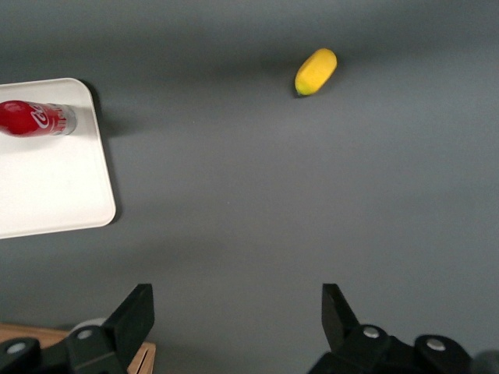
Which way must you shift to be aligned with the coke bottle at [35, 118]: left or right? left
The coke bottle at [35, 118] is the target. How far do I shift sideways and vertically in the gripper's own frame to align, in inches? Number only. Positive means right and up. -12, 5
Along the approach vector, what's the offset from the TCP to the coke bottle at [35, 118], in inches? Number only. 11
